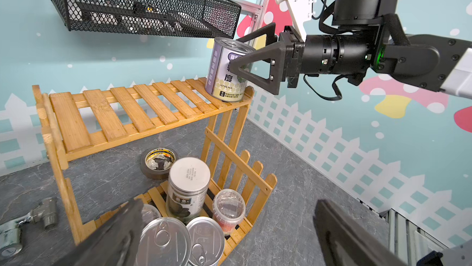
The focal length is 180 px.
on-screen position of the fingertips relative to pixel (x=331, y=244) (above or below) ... Above
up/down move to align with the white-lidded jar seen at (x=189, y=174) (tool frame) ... Down 185 mm
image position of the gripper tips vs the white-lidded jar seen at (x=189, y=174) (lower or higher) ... Lower
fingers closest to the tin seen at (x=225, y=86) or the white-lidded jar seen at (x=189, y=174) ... The tin
